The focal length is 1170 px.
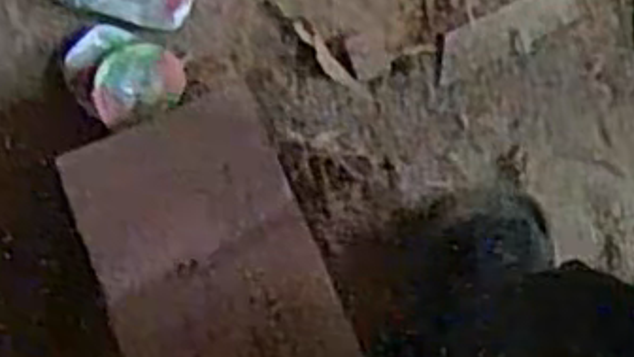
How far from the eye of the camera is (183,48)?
0.903m

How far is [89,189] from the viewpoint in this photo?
2.510 ft

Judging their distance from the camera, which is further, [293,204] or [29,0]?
[29,0]

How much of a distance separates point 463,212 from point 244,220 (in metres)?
0.162

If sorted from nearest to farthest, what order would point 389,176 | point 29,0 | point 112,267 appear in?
point 112,267
point 389,176
point 29,0

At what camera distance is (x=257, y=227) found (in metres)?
0.797

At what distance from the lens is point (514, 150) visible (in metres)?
0.859

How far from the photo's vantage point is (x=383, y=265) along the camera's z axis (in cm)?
82.1

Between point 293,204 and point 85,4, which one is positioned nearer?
point 293,204

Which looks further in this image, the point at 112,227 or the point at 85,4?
the point at 85,4

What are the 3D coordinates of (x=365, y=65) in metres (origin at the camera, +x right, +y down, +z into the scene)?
(0.036, -0.084, 0.882)

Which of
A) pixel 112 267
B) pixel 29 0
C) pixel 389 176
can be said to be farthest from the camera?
pixel 29 0

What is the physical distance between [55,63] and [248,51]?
0.151 metres

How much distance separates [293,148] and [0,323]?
243 mm

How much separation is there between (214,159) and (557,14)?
0.291 m

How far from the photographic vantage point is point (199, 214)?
78.1 cm

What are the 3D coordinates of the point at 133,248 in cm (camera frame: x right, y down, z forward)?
(-11.8, 4.5, 76.0)

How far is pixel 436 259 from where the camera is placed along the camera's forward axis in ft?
2.726

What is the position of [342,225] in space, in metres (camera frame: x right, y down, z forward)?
(0.018, 0.033, 0.821)

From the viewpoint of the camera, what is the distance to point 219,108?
0.830m

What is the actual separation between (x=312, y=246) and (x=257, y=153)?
0.247ft

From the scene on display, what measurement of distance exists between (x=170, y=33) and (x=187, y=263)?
0.220 m

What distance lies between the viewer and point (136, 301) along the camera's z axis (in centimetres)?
75.4
